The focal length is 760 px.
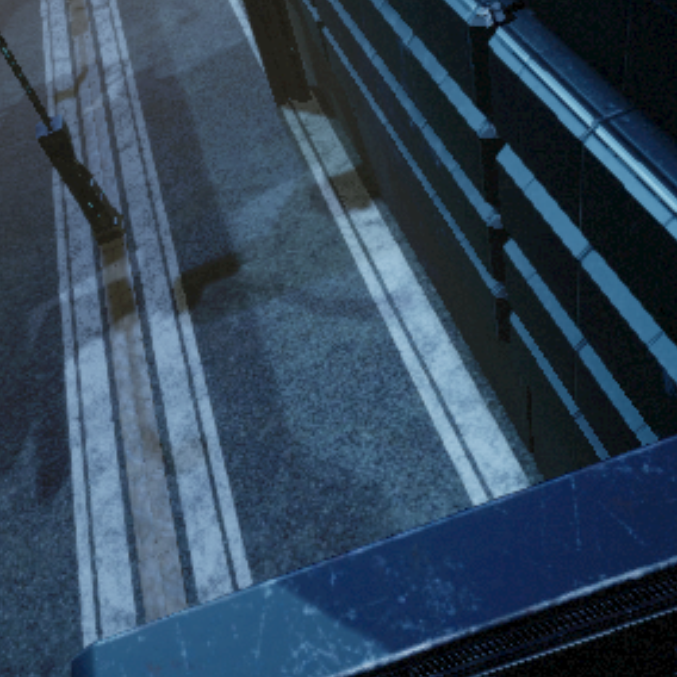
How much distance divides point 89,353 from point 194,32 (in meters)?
9.75

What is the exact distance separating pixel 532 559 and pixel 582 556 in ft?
0.74

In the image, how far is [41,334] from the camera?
12706 mm

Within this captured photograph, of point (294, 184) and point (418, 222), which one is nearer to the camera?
point (418, 222)

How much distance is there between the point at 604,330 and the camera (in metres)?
5.04

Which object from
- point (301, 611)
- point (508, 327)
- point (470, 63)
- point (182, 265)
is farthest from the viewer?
point (182, 265)

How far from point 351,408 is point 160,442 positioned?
2798mm

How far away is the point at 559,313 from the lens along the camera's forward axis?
5897 millimetres

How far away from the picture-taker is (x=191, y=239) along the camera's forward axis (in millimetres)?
13392

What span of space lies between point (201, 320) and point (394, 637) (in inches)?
351

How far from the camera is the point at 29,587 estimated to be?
386 inches

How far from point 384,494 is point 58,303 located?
7005mm

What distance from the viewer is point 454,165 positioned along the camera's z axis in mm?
7122

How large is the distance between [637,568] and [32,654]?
8089mm

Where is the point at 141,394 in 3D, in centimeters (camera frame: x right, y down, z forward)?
(-304, 85, 1141)

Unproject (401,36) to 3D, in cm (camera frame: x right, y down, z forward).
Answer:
(54, -275, 697)

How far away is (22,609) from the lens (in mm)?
9642

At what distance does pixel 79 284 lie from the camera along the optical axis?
13290 millimetres

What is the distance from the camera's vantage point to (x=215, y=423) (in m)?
10.8

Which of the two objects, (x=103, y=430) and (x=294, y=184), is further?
(x=294, y=184)

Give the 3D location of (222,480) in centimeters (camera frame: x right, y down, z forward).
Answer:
(-160, 191, 1025)

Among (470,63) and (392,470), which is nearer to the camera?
(470,63)

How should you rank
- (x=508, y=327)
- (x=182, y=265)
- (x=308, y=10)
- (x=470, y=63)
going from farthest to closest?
(x=182, y=265) > (x=308, y=10) > (x=508, y=327) > (x=470, y=63)
